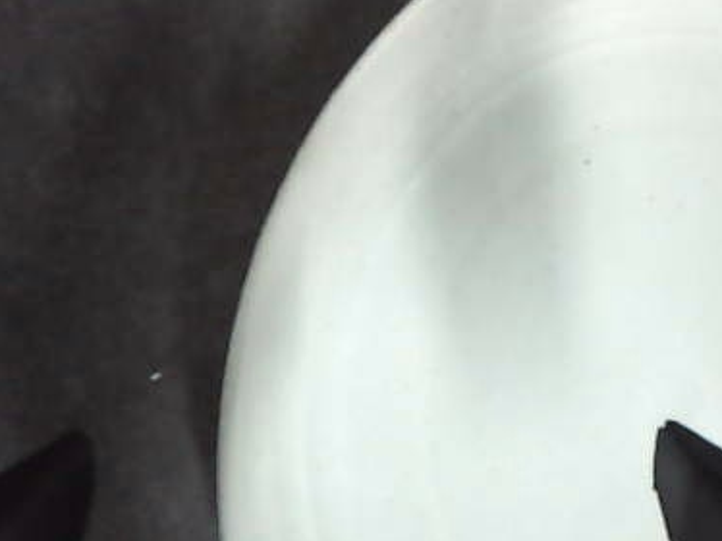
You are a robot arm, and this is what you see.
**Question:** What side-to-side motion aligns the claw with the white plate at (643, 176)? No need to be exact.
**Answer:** right by 5 centimeters

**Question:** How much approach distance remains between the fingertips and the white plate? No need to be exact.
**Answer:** ~7 centimeters

